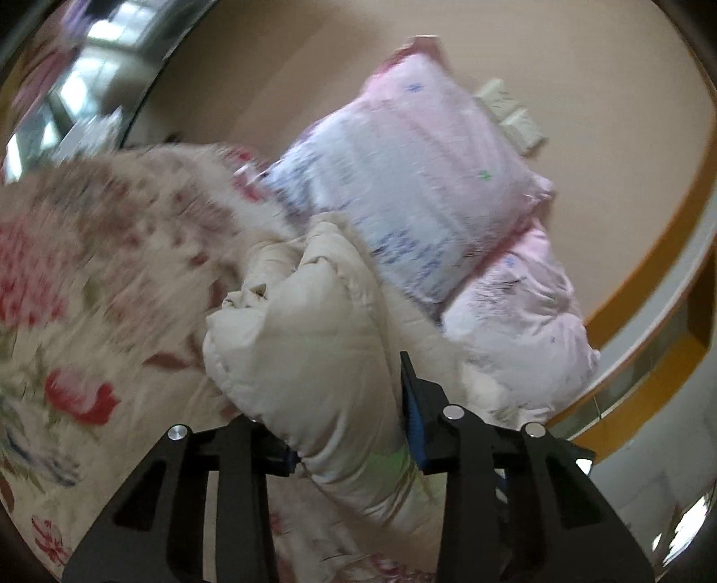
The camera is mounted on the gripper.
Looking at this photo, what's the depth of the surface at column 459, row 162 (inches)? 16.1 inches
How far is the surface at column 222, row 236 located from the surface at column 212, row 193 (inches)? 3.3 inches
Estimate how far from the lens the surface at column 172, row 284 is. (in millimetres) 175 millimetres
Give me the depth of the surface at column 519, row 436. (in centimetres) 6.3 centimetres
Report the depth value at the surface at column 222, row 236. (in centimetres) 26.2 centimetres
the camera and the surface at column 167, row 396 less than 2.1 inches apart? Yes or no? no
